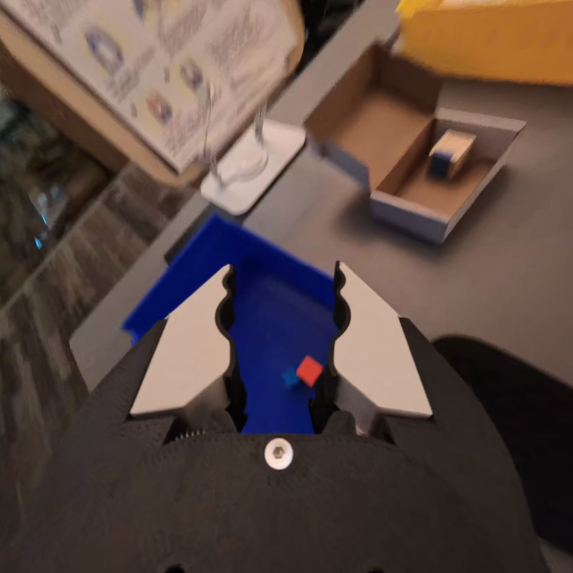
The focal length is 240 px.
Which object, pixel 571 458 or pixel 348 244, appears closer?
pixel 571 458

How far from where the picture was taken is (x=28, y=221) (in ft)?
8.848

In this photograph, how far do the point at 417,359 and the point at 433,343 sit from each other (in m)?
0.243

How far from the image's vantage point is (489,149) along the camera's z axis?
1.075 ft

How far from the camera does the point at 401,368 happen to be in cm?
7.2

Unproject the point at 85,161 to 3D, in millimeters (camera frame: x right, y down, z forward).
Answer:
(-1917, -1197, 2292)

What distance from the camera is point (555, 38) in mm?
312

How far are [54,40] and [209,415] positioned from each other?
0.413 meters

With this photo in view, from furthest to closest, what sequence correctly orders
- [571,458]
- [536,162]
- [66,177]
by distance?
[66,177]
[536,162]
[571,458]

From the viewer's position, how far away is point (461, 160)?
12.95 inches

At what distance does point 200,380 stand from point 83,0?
0.421 m

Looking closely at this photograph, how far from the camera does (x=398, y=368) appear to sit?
7.2cm

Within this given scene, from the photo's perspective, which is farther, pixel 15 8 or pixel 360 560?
pixel 15 8

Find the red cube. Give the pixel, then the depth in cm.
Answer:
(309, 370), 29.5 cm

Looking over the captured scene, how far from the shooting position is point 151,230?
178.6cm

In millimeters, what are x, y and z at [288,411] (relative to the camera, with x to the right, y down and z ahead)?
(2, 163, 315)

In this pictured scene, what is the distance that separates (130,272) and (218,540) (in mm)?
601

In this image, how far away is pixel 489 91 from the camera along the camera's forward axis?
15.15 inches

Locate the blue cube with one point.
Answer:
[289,377]
